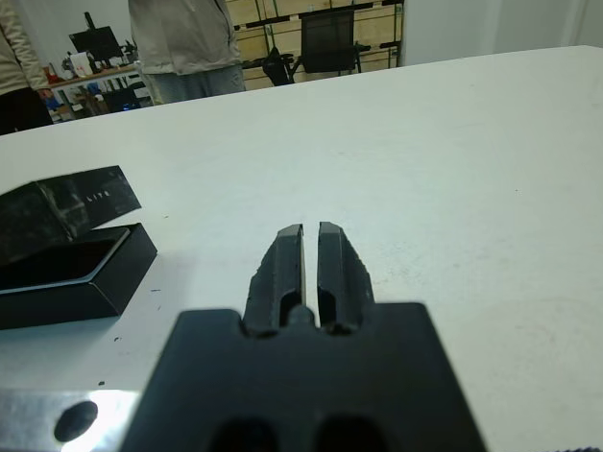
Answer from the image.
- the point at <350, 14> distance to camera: 212 centimetres.
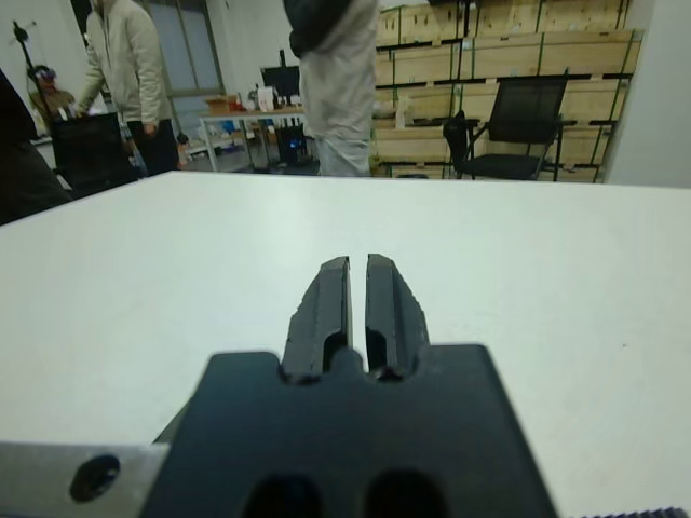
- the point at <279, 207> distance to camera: 51 centimetres.
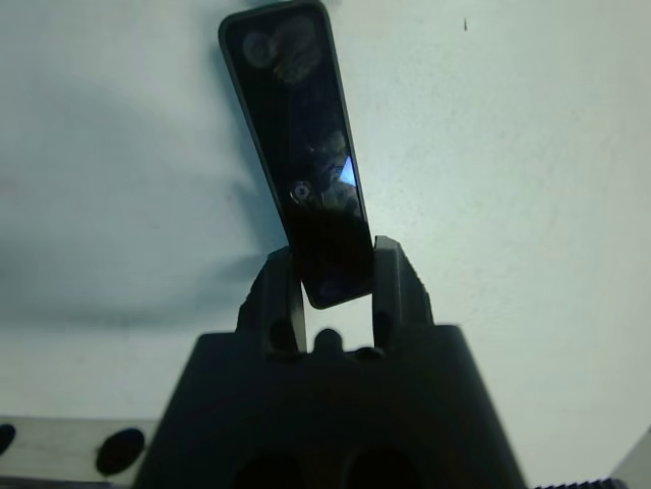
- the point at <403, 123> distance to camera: 10 centimetres.
